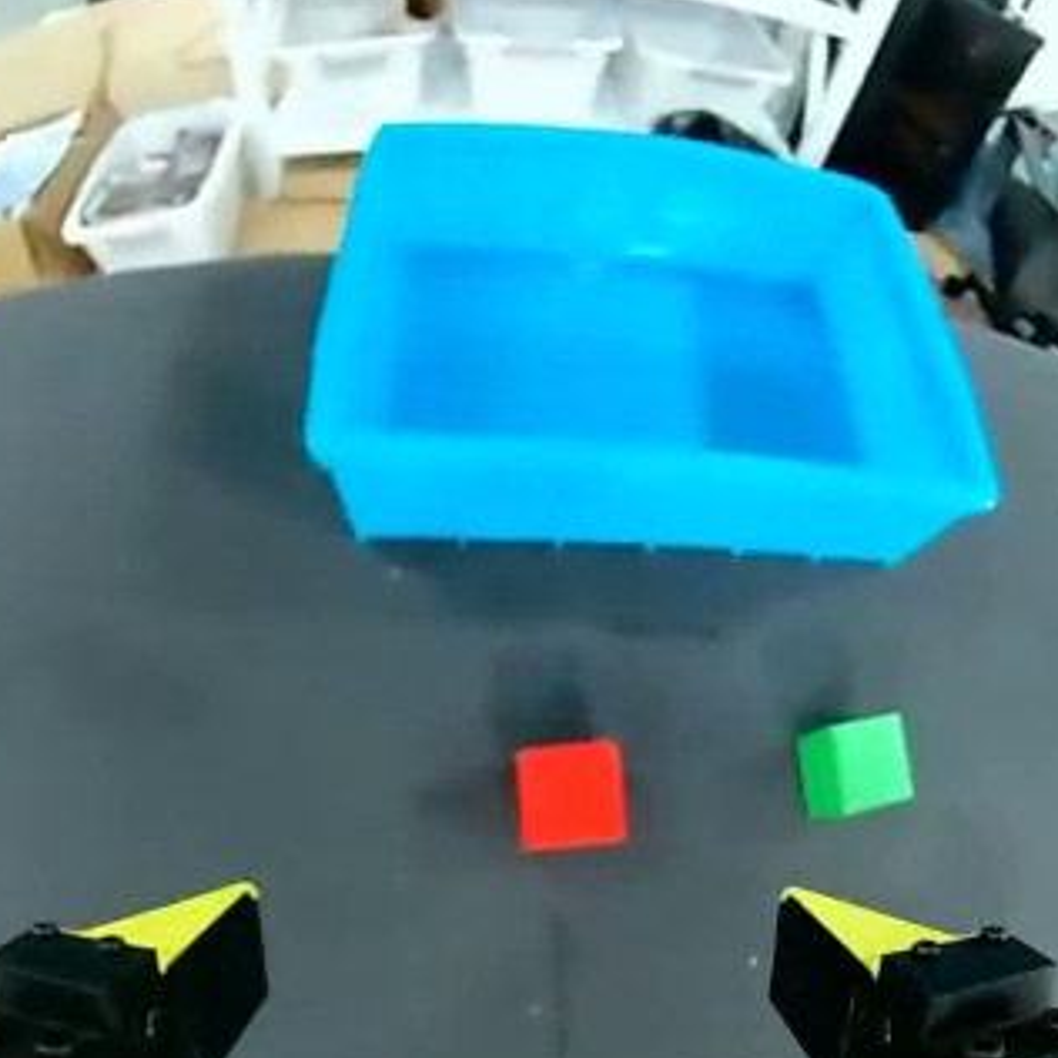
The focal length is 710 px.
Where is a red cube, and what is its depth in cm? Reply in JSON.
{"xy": [574, 805], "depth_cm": 20.3}
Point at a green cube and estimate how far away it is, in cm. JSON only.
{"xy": [858, 765], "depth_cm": 21.5}
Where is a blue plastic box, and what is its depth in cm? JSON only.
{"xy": [597, 336], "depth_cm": 28.5}
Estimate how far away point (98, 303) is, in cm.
28.1
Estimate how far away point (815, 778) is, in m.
0.23
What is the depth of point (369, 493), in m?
0.22
